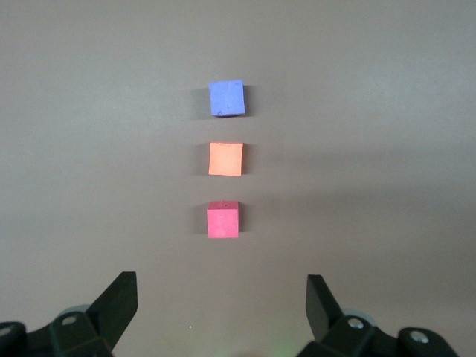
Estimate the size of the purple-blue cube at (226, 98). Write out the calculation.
Real size: about 6.3 cm
Opposite edges: (225, 80), (228, 116)
Size in the image = sqrt((228 - 225)^2 + (116 - 80)^2) = 36 px
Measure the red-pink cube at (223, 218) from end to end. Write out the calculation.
Real size: about 7.7 cm
Opposite edges: (223, 201), (223, 238)
Size in the image = 238 - 201 = 37 px
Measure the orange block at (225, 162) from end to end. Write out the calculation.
Real size: about 6.0 cm
Opposite edges: (225, 175), (226, 143)
Size in the image = sqrt((226 - 225)^2 + (175 - 143)^2) = 32 px
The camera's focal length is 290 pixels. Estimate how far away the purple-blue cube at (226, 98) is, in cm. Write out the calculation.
Distance from the camera = focal length * real size / size in the image = 290 * 6.3 / 36 = 50.8 cm
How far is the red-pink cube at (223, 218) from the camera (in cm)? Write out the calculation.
Distance from the camera = focal length * real size / size in the image = 290 * 7.7 / 37 = 60.4 cm
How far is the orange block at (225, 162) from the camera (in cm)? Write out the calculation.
Distance from the camera = focal length * real size / size in the image = 290 * 6.0 / 32 = 54.4 cm
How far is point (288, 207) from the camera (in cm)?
61.8
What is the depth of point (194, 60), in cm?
56.4
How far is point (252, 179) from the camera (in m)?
0.61
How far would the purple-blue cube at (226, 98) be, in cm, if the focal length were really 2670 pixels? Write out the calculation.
Distance from the camera = focal length * real size / size in the image = 2670 * 6.3 / 36 = 467.2 cm
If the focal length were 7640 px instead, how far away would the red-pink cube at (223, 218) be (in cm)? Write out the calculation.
Distance from the camera = focal length * real size / size in the image = 7640 * 7.7 / 37 = 1589.9 cm
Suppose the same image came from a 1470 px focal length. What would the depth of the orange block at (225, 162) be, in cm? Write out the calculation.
Distance from the camera = focal length * real size / size in the image = 1470 * 6.0 / 32 = 275.6 cm
